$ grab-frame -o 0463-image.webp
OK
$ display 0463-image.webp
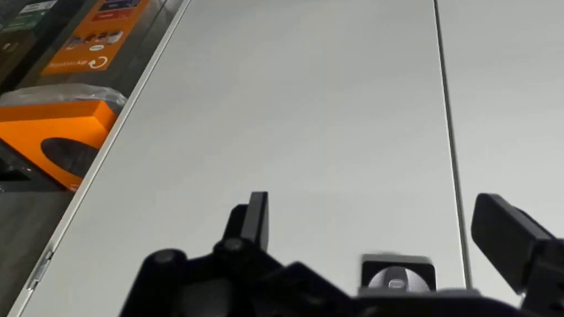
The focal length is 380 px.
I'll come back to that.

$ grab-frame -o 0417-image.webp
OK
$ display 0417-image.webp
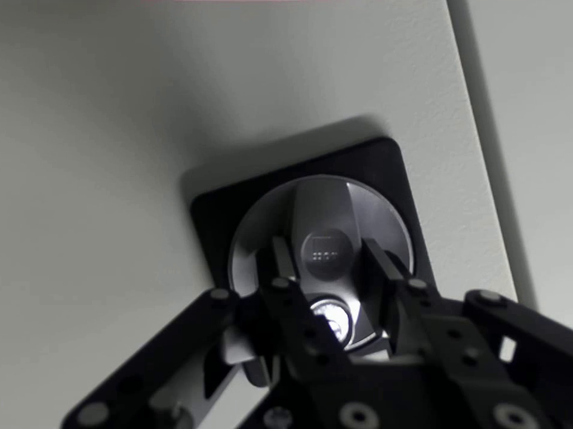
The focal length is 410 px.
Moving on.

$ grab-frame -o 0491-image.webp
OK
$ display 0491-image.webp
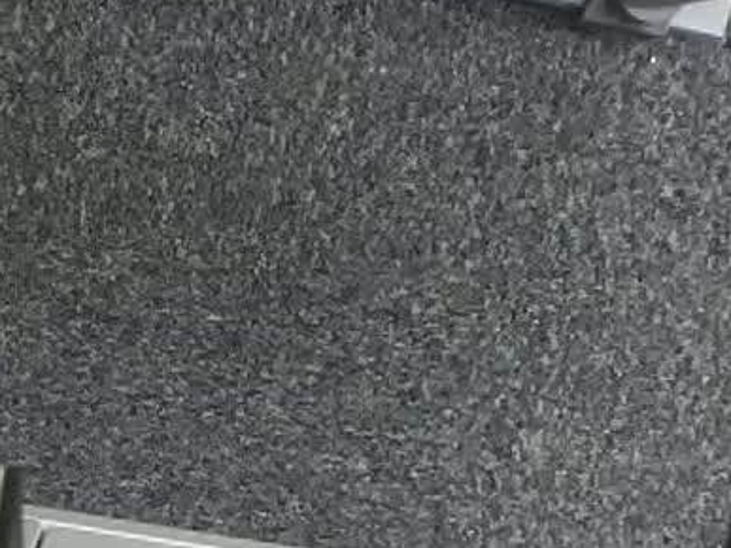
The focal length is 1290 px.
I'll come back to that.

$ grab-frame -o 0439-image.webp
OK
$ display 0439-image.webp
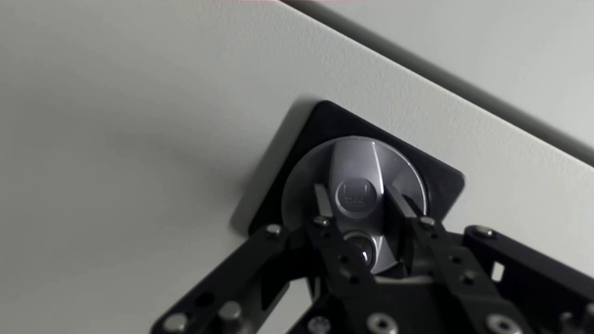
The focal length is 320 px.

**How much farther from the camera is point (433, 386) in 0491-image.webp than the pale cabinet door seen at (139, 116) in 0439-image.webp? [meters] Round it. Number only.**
1.13

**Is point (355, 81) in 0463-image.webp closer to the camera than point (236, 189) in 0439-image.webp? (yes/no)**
No.

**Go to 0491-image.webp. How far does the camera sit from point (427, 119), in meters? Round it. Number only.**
1.27

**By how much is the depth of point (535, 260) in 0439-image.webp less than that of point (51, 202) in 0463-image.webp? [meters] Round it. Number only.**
1.04

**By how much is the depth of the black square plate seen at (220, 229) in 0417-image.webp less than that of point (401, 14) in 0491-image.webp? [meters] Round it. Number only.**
1.09

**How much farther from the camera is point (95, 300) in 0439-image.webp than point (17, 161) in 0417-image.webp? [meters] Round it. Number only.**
0.04

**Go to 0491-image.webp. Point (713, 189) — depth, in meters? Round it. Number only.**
1.31

